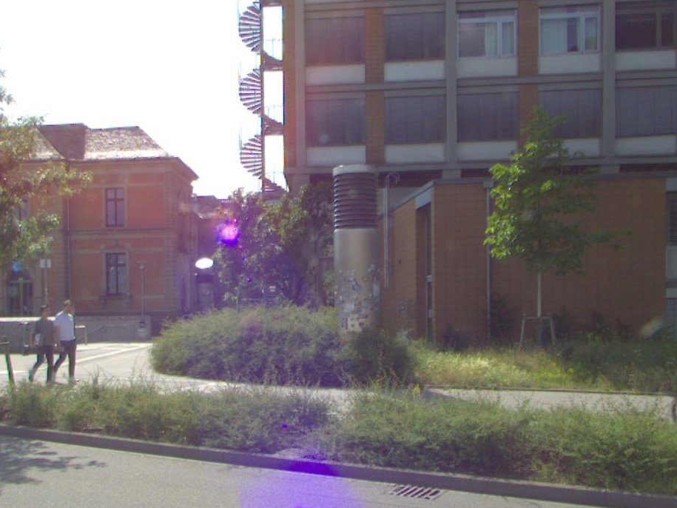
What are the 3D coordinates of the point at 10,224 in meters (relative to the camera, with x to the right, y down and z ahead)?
(-5.27, -0.47, 11.25)

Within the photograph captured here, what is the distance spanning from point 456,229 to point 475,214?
0.67 m

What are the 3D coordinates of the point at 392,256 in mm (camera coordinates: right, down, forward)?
(2032, 134, 28634)

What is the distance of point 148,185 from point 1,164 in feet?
116

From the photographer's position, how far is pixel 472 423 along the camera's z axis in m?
7.44

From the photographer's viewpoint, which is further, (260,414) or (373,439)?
(260,414)

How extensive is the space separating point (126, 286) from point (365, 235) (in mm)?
39113

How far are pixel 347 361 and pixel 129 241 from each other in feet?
113

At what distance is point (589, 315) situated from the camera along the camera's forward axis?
70.6ft

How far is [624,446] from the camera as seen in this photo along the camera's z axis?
657 centimetres

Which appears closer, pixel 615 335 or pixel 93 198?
pixel 615 335

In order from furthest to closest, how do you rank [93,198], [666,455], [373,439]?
[93,198] > [373,439] > [666,455]

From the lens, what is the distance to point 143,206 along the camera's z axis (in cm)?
4593

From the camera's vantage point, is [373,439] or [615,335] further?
[615,335]

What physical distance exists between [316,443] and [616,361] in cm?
876

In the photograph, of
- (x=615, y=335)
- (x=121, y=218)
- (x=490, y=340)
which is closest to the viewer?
(x=615, y=335)

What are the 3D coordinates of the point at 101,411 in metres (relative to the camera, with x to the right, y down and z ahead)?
(-3.23, 2.05, 9.50)

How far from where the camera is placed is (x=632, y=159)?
112 feet

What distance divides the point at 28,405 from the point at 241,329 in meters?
6.45

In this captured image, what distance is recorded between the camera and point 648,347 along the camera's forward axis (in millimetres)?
17156

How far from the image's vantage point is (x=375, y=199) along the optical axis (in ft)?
50.8

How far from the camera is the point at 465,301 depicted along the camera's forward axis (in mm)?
21774

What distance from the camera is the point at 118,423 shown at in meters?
9.18
